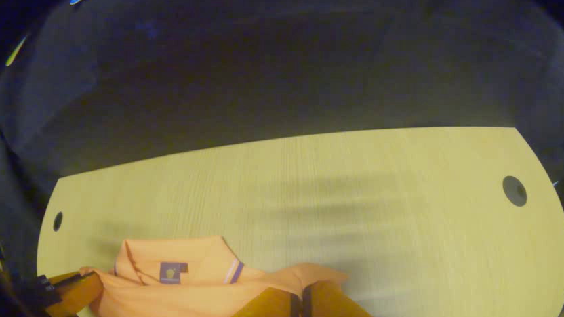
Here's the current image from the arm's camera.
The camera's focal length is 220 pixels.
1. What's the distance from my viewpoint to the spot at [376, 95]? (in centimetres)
Roughly 25.9 cm.
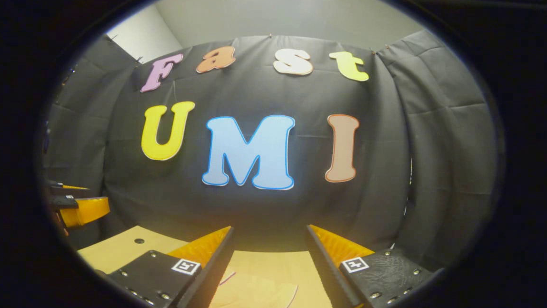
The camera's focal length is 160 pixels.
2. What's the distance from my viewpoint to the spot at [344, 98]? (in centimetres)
Roughly 69.3 cm.
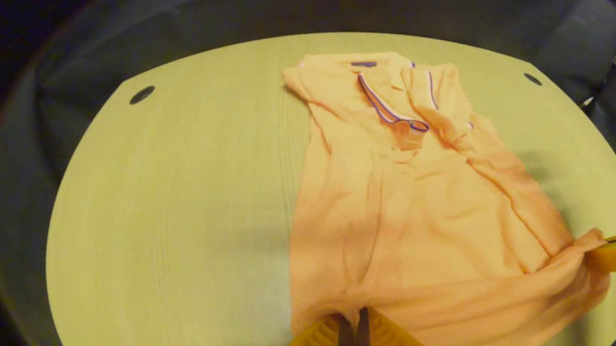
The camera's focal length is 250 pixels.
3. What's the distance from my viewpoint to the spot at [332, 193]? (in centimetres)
Roughly 21.3 cm.
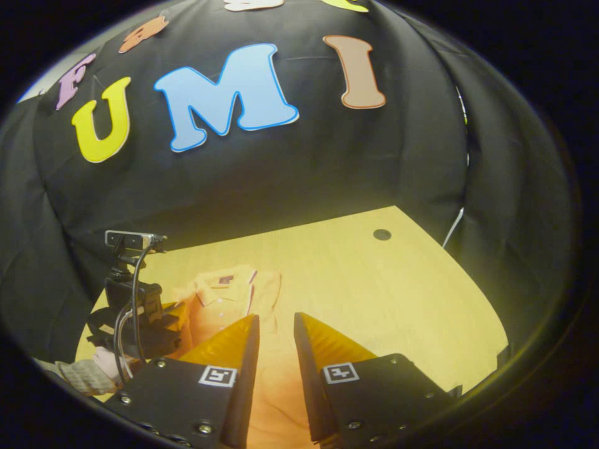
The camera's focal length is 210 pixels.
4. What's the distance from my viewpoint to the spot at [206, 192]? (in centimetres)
Roughly 54.2 cm.
